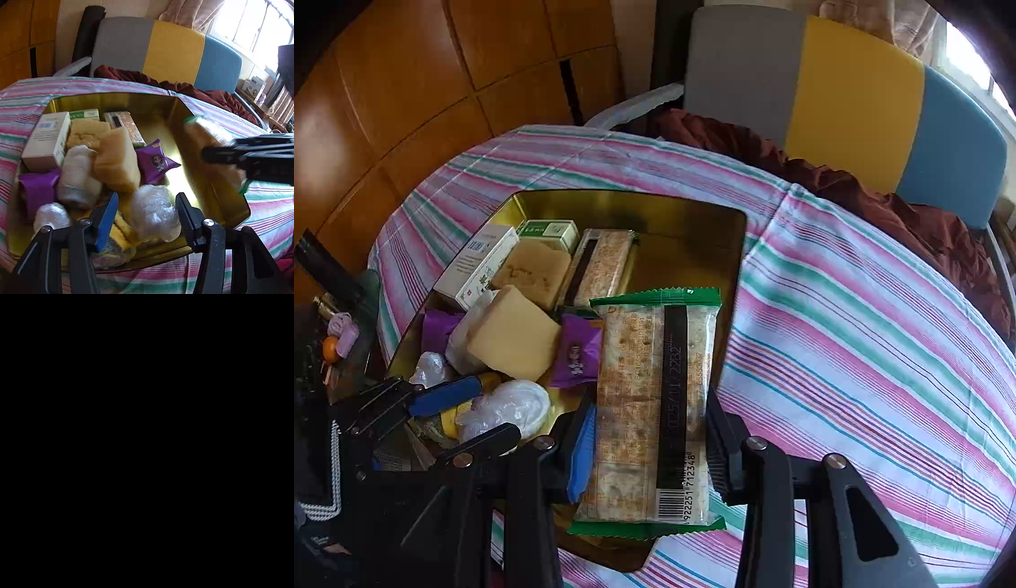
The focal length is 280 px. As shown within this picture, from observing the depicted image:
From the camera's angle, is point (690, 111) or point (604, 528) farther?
point (690, 111)

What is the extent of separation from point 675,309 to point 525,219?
0.289 meters

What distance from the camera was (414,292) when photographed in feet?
0.983

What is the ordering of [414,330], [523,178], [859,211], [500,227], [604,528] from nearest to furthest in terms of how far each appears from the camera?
1. [604,528]
2. [414,330]
3. [500,227]
4. [859,211]
5. [523,178]

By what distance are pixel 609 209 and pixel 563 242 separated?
2.39 inches

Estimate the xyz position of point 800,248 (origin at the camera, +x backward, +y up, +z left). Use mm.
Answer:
(-265, 73, -166)

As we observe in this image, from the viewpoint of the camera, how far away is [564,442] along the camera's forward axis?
0.078 m

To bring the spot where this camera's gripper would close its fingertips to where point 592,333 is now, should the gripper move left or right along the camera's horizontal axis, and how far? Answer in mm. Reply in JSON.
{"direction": "left", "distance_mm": 41}

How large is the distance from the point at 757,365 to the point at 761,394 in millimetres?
25

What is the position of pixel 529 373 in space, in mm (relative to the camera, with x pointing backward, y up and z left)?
(-193, -44, 89)

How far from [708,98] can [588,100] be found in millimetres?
571

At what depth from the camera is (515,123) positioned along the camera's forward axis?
0.756 metres

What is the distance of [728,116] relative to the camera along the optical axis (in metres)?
0.699

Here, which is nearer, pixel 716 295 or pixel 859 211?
pixel 716 295

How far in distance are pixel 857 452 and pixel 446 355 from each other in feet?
1.136

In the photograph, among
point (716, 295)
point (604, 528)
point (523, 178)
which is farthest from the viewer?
point (523, 178)

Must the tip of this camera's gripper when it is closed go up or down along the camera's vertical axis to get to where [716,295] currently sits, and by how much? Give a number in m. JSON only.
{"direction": "up", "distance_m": 0.046}

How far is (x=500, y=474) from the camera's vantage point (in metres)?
0.064

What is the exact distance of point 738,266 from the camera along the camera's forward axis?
191mm

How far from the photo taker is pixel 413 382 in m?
0.176

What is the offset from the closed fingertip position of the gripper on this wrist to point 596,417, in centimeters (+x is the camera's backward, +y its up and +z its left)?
(2.7, -0.3, 2.1)

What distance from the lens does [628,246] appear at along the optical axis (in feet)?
0.868

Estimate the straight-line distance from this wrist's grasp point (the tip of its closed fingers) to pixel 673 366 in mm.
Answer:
30

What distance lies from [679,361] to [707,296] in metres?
0.034

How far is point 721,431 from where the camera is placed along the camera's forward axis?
85mm

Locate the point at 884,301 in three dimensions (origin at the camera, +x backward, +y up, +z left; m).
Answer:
(-0.221, 0.015, -0.256)

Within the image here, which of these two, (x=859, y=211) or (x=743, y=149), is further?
(x=743, y=149)
